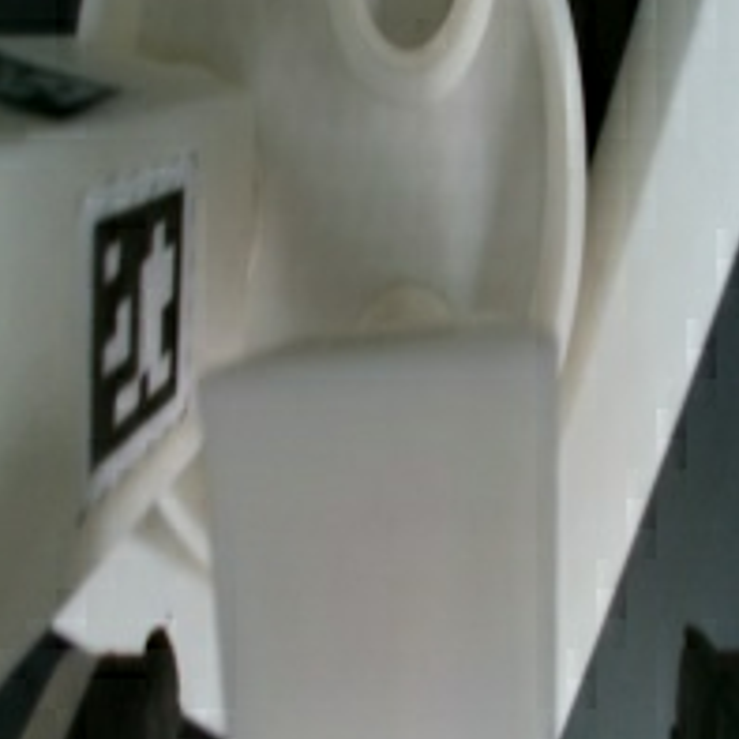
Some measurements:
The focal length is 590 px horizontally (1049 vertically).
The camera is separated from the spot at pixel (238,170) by 11.2 cm.
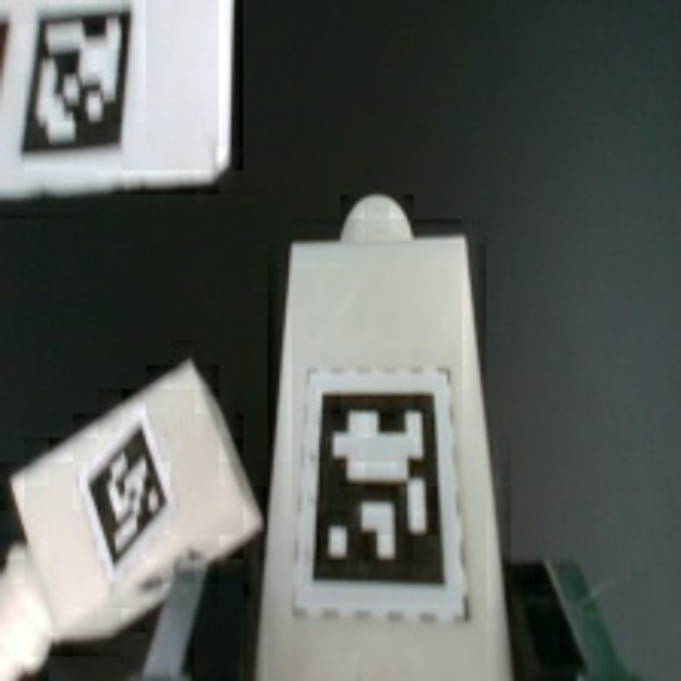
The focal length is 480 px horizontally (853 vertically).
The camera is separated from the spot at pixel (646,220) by 21.2 cm.
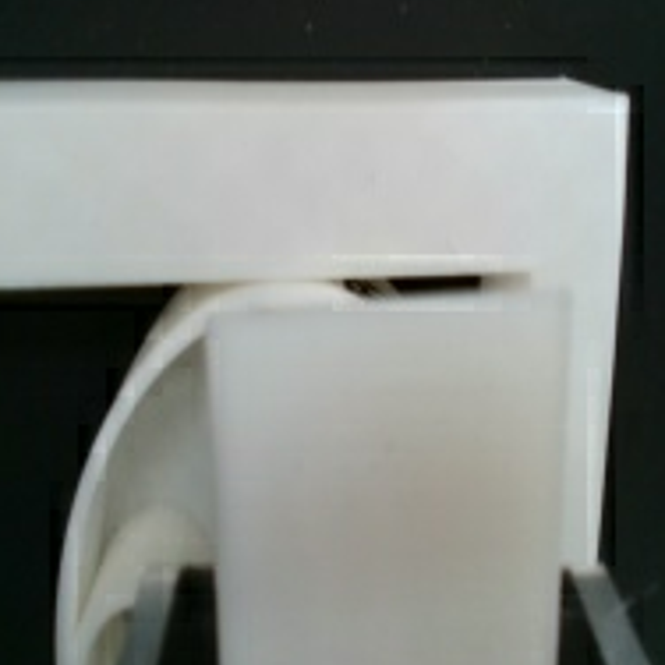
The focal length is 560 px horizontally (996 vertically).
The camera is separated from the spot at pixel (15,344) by 14.0 cm.
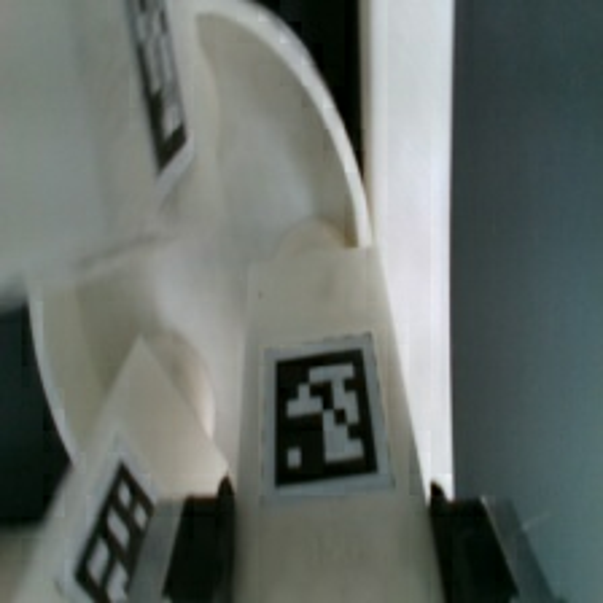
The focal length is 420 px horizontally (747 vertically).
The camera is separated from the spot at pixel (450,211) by 14.5 cm.
